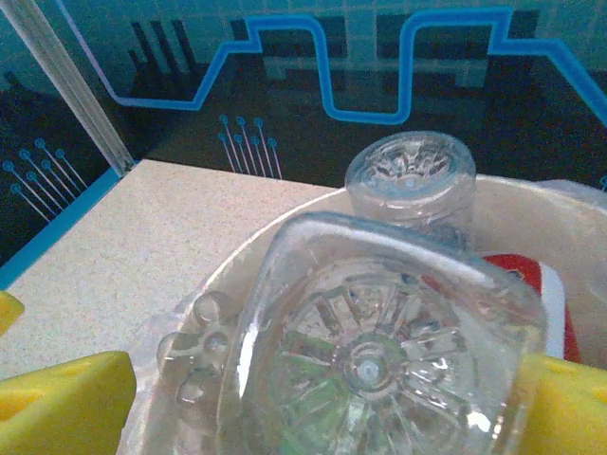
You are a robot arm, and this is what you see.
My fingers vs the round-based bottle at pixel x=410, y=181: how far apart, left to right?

For the round-based bottle at pixel x=410, y=181: 5.0 centimetres to the right.

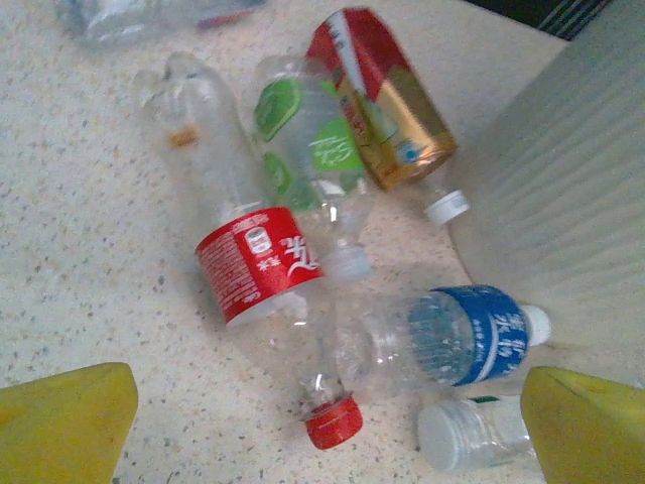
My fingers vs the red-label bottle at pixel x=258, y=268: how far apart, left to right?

For the red-label bottle at pixel x=258, y=268: 3.6 centimetres to the left.

